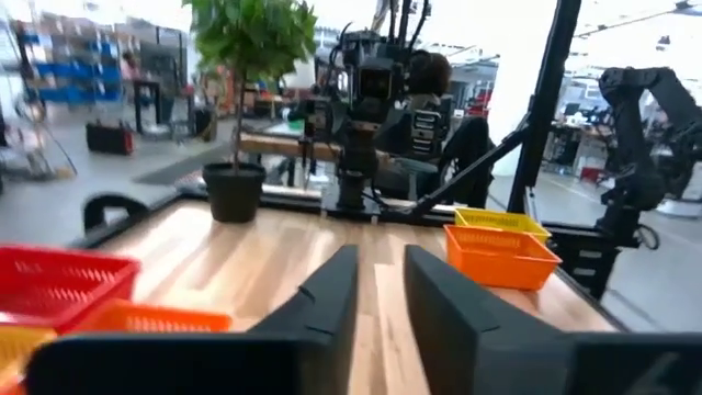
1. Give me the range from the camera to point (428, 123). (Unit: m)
about 0.488 meters
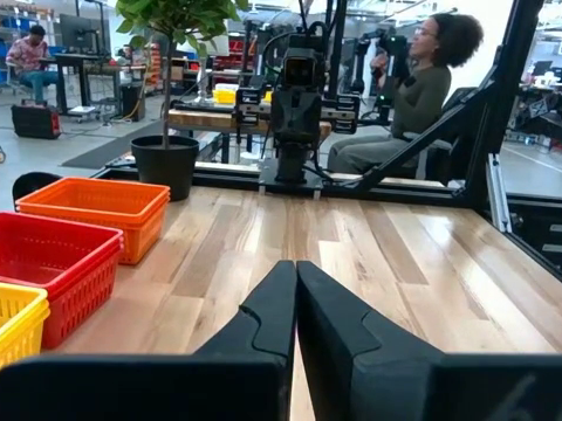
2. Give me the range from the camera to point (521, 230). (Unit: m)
about 0.782 meters
